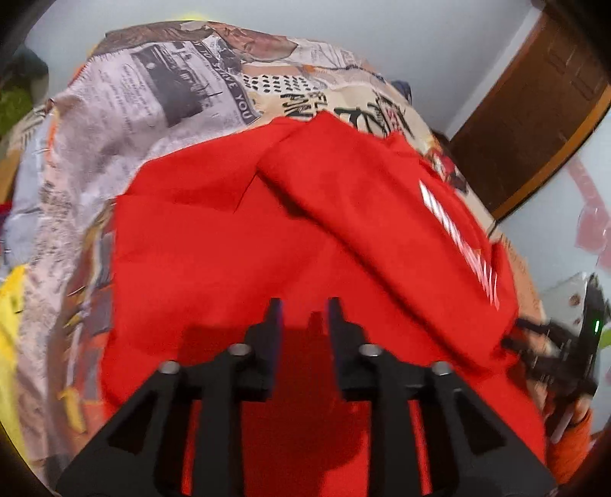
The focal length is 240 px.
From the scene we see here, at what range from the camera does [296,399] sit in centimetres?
12.5

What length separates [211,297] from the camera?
5.92 inches

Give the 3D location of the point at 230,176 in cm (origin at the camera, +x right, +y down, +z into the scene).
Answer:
(-6.5, -6.1, 19.0)

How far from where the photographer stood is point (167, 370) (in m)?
0.06

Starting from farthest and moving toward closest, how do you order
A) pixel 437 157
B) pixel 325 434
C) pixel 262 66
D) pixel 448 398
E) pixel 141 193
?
pixel 437 157 > pixel 262 66 > pixel 141 193 > pixel 325 434 > pixel 448 398

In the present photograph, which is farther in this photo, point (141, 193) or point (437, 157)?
point (437, 157)

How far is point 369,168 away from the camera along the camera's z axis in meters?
0.21

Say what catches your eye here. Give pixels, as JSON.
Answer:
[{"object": "brown wooden door", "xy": [535, 115]}]

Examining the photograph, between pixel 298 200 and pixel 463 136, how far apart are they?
214.3 centimetres

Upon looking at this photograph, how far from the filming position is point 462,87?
3.958 feet

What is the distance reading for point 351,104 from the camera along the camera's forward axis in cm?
32.0

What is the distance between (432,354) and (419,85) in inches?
68.57

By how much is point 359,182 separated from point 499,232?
0.36m

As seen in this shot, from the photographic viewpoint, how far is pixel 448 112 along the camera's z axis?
1457 mm

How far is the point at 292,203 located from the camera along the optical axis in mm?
189

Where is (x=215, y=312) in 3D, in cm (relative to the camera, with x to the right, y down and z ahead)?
(-6.1, 4.4, 14.5)

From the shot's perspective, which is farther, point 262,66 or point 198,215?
point 262,66

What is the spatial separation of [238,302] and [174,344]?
55 mm
